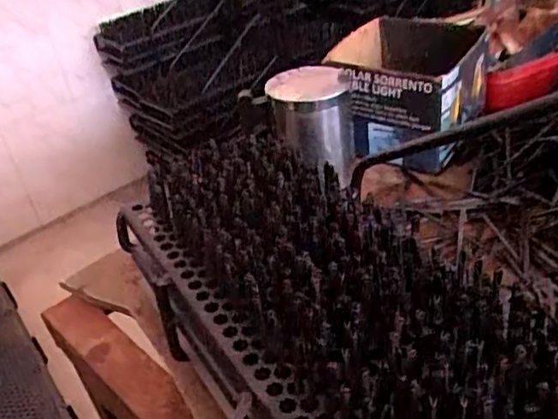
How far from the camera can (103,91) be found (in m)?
1.569

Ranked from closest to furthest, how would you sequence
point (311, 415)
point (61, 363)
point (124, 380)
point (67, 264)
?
point (311, 415) < point (124, 380) < point (61, 363) < point (67, 264)

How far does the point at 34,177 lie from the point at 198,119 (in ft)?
1.648

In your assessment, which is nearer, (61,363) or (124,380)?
(124,380)

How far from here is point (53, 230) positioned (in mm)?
1652

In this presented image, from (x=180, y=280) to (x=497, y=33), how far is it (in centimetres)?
60.7

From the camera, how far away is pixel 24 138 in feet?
4.916

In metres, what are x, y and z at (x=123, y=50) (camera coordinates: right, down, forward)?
(-0.394, -0.402, 1.498)

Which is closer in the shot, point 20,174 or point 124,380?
point 124,380

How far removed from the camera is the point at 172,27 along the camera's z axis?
141.7 cm

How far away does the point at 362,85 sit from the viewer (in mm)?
581

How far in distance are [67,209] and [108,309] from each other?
129.1cm

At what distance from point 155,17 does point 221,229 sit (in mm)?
1246

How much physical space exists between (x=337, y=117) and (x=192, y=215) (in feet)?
0.773

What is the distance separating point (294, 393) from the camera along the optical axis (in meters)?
0.279

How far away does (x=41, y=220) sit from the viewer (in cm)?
164.2

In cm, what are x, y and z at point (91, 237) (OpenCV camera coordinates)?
(-50.2, 7.5, 158.8)

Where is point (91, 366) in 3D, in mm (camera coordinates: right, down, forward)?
(-144, 120, 454)

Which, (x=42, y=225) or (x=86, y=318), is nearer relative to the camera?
(x=86, y=318)

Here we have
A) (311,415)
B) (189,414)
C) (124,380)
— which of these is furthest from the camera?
(124,380)

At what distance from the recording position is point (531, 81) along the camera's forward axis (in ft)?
2.147

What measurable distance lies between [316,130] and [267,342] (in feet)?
0.970

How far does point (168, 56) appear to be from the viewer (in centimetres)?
147.9
